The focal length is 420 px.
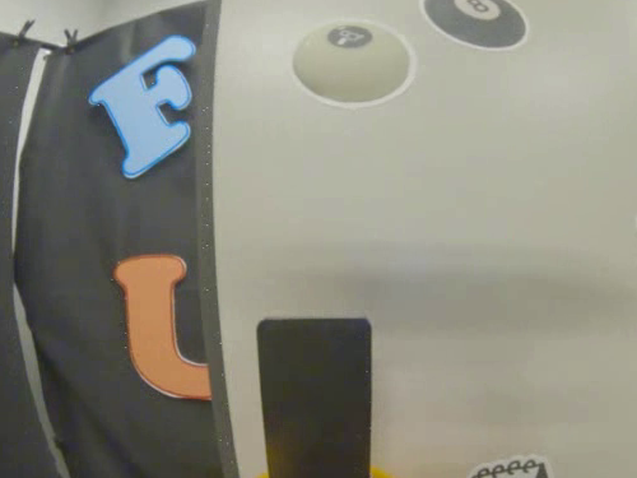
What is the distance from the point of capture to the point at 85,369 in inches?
29.11

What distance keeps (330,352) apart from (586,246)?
109 millimetres

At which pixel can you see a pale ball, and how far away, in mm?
(352, 61), 155 mm

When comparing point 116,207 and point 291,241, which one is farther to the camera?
point 116,207

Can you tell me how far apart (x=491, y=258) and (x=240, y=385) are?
0.107m

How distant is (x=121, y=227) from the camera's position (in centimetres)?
80.7

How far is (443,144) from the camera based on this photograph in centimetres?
14.7

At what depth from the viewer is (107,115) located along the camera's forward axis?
2.875 ft

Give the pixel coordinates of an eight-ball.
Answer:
[474,14]

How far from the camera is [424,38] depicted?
15.3cm

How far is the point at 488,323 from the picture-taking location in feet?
0.456

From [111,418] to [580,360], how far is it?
33.94 inches

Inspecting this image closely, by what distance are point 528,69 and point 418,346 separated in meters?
0.138

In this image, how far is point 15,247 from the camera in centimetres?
82.7

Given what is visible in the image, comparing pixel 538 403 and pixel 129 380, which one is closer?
pixel 538 403

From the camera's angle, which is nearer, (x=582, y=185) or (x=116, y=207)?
(x=582, y=185)

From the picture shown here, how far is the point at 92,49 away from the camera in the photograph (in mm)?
932

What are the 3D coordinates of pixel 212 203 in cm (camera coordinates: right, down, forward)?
(-3.9, -1.6, 15.4)

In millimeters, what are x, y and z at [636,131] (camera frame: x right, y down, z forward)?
(134, -63, 137)
